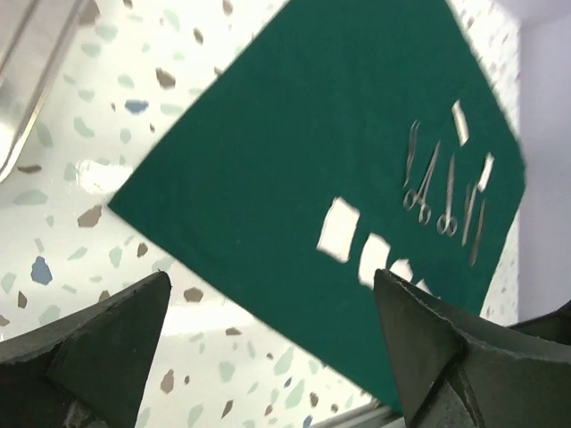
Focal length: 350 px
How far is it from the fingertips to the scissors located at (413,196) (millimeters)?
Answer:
426 millimeters
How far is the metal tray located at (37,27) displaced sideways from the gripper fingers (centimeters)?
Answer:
left: 18 centimeters
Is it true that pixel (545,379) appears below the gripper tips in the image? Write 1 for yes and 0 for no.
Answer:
1
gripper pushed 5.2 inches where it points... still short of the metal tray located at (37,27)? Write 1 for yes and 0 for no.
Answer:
1
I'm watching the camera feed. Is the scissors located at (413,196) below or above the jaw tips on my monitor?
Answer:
above
